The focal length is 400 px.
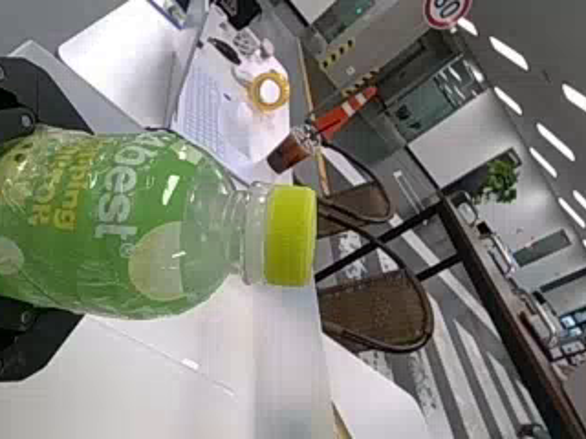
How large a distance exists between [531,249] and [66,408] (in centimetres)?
841.2

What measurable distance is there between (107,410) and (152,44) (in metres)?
0.859

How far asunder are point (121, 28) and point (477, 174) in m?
7.837

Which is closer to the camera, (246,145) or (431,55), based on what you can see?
(246,145)

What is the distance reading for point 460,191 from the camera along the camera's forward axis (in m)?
7.801

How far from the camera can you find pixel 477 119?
7640 mm

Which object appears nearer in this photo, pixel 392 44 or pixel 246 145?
pixel 246 145

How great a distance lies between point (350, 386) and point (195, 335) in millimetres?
269

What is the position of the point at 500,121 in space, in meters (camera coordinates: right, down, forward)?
(3.768, -1.792, 7.511)

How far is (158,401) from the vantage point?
0.294m

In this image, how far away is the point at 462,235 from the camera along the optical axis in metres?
1.531

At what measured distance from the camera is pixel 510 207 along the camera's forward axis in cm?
750.1

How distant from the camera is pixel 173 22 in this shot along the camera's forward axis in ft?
3.482

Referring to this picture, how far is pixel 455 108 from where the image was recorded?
305.93 inches

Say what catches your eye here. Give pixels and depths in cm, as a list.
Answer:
- bottle [101,224]: 10.7 cm

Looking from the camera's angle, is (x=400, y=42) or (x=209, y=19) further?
(x=400, y=42)

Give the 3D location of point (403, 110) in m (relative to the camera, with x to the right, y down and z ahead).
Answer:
(2.201, -2.192, 8.136)

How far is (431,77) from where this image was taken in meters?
7.969
